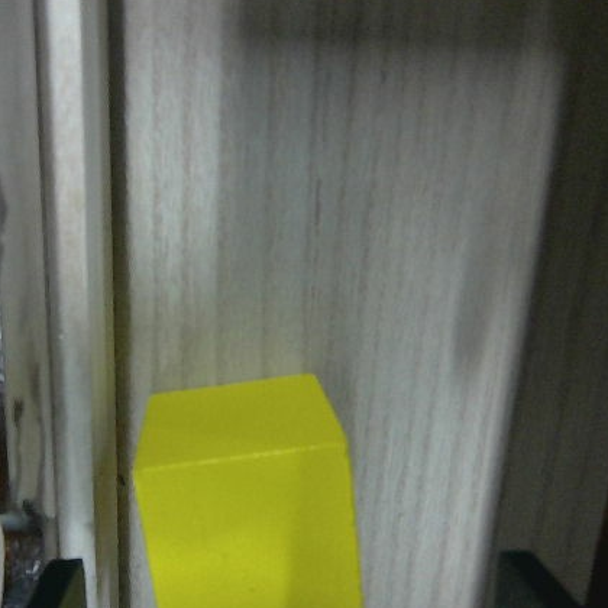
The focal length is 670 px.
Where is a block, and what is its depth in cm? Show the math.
Location: (241, 465)
Endpoints: (144, 528), (352, 500)
Size in pixels = √((352 - 144)² + (528 - 500)²) = 210 px
Physical size ≈ 4.8 cm
Distance from the camera = focal length · physical size / size in pixels = 670 · 4.8 / 210 = 15.3 cm
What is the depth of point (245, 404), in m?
0.179
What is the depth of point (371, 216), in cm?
18.5
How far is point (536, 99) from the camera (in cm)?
17.9
